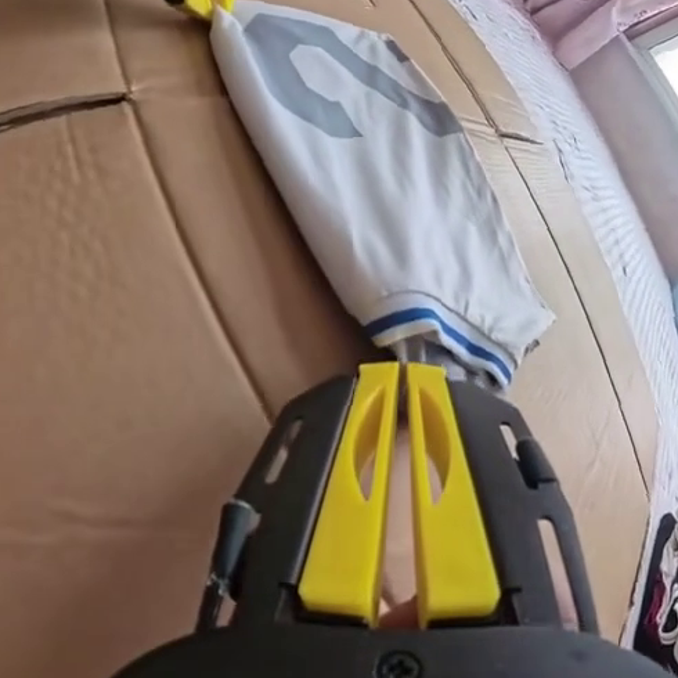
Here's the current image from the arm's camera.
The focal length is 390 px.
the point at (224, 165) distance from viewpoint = 23.4 centimetres.
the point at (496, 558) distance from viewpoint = 5.9 centimetres.
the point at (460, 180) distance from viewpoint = 34.3 centimetres.
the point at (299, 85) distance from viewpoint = 27.9 centimetres.
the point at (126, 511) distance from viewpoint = 15.0 centimetres.
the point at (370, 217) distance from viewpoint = 26.0 centimetres.
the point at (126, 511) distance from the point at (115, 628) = 5.5 centimetres.
